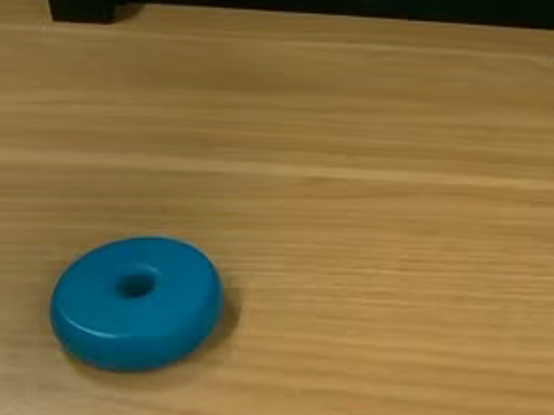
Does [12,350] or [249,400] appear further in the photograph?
[12,350]

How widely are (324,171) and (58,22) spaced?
285 millimetres

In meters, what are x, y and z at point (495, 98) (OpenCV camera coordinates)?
(0.147, -0.074, 0.490)

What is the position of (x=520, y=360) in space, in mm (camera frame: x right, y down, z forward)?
(101, 64, 300)

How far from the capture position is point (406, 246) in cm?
36.3

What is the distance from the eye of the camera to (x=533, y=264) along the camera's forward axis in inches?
13.76

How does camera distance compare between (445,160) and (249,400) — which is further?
(445,160)

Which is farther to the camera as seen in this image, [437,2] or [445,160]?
[437,2]

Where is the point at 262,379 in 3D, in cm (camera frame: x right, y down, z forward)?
(-0.5, 6.8, 30.0)

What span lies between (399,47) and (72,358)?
1.150ft

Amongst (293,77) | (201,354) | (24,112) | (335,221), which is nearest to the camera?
(201,354)

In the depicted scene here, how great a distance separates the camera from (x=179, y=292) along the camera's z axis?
1.028 feet

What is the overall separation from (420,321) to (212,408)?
0.095 m

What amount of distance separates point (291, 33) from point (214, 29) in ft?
0.190

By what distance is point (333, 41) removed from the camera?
56.5 centimetres

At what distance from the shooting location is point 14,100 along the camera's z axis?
49.3 centimetres

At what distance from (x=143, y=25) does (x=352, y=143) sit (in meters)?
0.227

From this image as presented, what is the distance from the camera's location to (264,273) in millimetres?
351

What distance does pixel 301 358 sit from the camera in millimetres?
307

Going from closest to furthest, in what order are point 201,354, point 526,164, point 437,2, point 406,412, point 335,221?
point 406,412
point 201,354
point 335,221
point 526,164
point 437,2

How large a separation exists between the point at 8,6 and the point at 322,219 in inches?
14.50

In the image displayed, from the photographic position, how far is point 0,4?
62.4cm

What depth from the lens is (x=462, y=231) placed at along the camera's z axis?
0.372m
